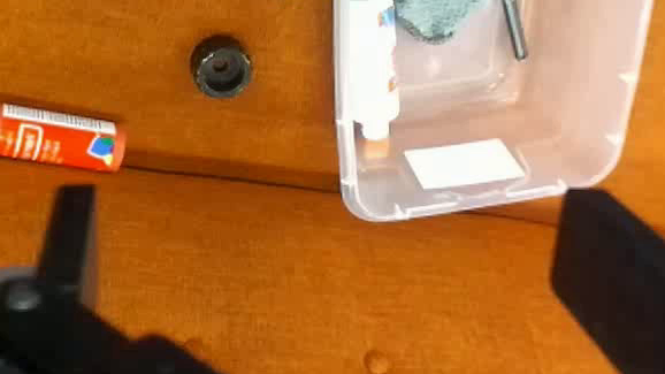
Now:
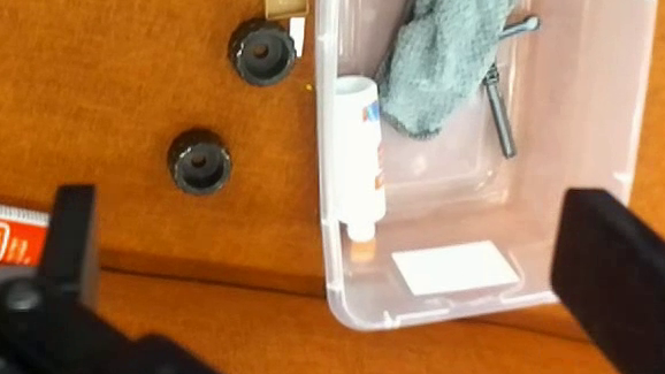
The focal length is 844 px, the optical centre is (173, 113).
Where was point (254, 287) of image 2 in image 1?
[274, 184]
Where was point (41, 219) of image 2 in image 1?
[72, 122]
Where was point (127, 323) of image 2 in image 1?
[154, 218]
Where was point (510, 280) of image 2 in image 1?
[516, 175]
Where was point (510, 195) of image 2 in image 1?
[520, 95]
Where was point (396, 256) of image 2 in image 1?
[408, 153]
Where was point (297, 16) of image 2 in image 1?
out of view
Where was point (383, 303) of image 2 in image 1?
[395, 197]
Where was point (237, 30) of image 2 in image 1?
out of view
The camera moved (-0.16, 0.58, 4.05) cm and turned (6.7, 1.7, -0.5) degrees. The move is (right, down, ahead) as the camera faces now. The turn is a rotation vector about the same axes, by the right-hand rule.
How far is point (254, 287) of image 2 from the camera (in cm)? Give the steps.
In image 1: (274, 184)
Lens distortion: small
Corrected for the turn = (274, 184) rotated by (-6.7, -1.7, 0.5) degrees = (249, 285)
Parallax in x = 249 − 254 = -5 px, too small to triangulate
Depth by eye ≈ 89.9 cm
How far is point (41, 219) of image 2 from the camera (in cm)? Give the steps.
In image 1: (72, 122)
Lens distortion: small
Corrected for the turn = (72, 122) rotated by (-6.7, -1.7, 0.5) degrees = (45, 221)
Parallax in x = 45 − 41 = 4 px, too small to triangulate
Depth by eye ≈ 83.3 cm
